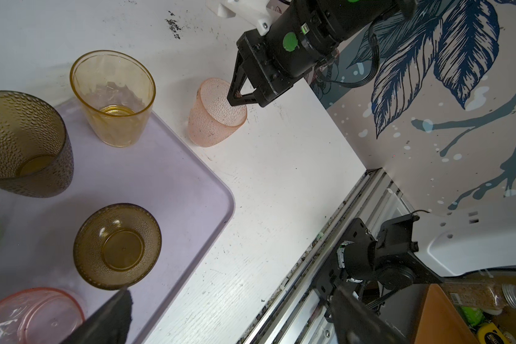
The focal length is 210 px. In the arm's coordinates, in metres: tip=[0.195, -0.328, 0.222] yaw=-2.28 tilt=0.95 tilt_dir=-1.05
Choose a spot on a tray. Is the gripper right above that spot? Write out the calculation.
Tray: pixel (153, 174)
Spot straight below the gripper: (160, 284)
Offset right in the picture: about -0.028 m
Offset up in the picture: about 0.139 m
Picture right, in the arm's axes = (cos(yaw), sin(yaw)) = (cos(-2.28), sin(-2.28)) = (-0.651, -0.759)
Picture up, in the arm's axes = (-sin(yaw), cos(yaw)) = (0.759, -0.651)
Move = offset right * picture right + offset up * picture up = -0.028 * (-0.651, -0.759) + 0.139 * (0.759, -0.651) = (0.124, -0.069) m
Goal = tip + move = (0.195, -0.328) + (0.124, -0.069) = (0.319, -0.397) m
Length of the move = sqrt(0.124^2 + (-0.069)^2) = 0.142 m
Lined up (within 0.02 m)? 0.142 >= 0.02, so no
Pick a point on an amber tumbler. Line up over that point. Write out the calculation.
Amber tumbler: pixel (96, 83)
Spot straight below the gripper: (160, 284)
Offset right in the picture: about -0.113 m
Offset up in the picture: about 0.216 m
Picture right, in the arm's axes = (cos(yaw), sin(yaw)) = (cos(-2.28), sin(-2.28)) = (-0.651, -0.759)
Picture up, in the arm's axes = (-sin(yaw), cos(yaw)) = (0.759, -0.651)
Move = offset right * picture right + offset up * picture up = -0.113 * (-0.651, -0.759) + 0.216 * (0.759, -0.651) = (0.238, -0.055) m
Goal = tip + move = (0.195, -0.328) + (0.238, -0.055) = (0.433, -0.383) m
Length of the move = sqrt(0.238^2 + (-0.055)^2) = 0.244 m
Lined up before moving (within 0.02 m)? 0.244 >= 0.02, so no
